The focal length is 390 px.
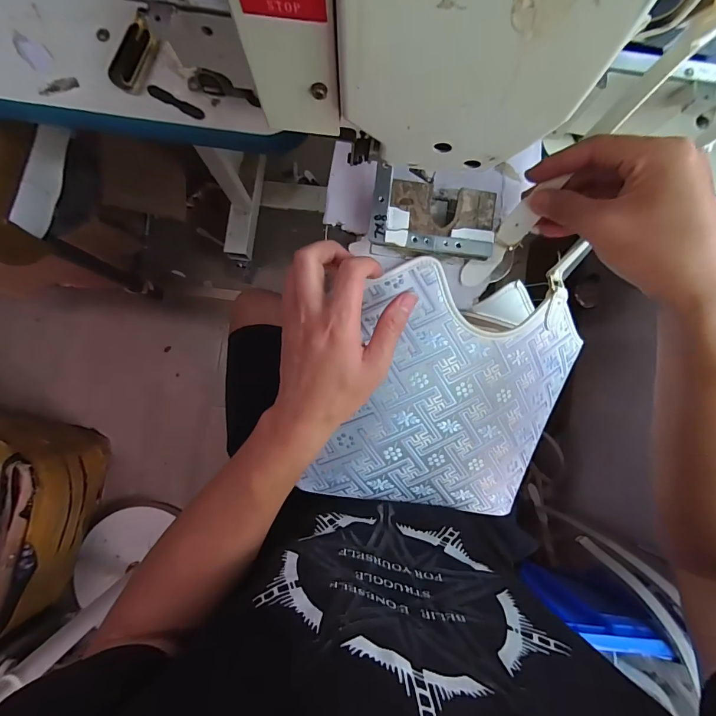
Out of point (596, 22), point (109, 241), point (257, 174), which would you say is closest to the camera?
point (596, 22)

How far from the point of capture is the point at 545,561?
36.01 inches

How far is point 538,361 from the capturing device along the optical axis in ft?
1.328

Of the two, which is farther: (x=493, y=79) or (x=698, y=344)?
(x=698, y=344)

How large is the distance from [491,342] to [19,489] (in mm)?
1021

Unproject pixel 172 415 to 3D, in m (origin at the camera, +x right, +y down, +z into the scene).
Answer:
(-0.569, 0.176, 1.186)

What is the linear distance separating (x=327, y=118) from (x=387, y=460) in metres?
0.307

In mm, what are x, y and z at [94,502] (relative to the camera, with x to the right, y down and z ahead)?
(-740, 405, 1086)

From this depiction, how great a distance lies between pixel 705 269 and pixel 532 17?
7.37 inches

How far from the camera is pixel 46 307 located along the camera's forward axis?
1167 mm

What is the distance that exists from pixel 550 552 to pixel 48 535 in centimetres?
117.6

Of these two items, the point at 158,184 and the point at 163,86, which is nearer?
the point at 163,86

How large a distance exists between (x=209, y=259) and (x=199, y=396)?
414mm

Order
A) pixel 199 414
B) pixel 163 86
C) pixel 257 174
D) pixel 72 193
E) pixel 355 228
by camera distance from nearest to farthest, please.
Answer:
pixel 355 228 → pixel 163 86 → pixel 72 193 → pixel 257 174 → pixel 199 414

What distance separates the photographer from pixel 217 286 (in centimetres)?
115.8

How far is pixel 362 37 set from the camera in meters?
0.150

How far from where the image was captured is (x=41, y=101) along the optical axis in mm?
473

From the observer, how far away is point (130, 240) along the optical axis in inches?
39.92

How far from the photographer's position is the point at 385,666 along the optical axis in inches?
8.23

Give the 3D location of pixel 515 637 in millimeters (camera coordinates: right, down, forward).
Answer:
(105, 186, 258)

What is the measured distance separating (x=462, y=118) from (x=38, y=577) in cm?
122.6

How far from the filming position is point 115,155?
859mm
